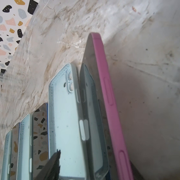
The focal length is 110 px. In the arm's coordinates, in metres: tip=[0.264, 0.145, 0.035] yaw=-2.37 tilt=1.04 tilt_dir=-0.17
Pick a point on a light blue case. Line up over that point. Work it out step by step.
Light blue case: pixel (67, 125)
Going straight down, the gripper lands at: (100, 154)
Offset right in the image ≈ -0.060 m
Offset up in the image ≈ 0.029 m
Image right, in the arm's axes = (cos(yaw), sin(yaw)) = (cos(-2.37), sin(-2.37)) = (-0.717, -0.697)
Image up, in the arm's axes = (-sin(yaw), cos(yaw)) = (0.697, -0.717)
Move = offset right × image right + offset up × image up = -0.060 × (-0.717, -0.697) + 0.029 × (0.697, -0.717) = (0.063, 0.021) m
New position = tip + move = (0.264, 0.145) + (0.063, 0.021) = (0.327, 0.166) m
Length of the move = √(0.063² + 0.021²) = 0.066 m
Already lined up (within 0.02 m)? 0.066 ≥ 0.02, so no
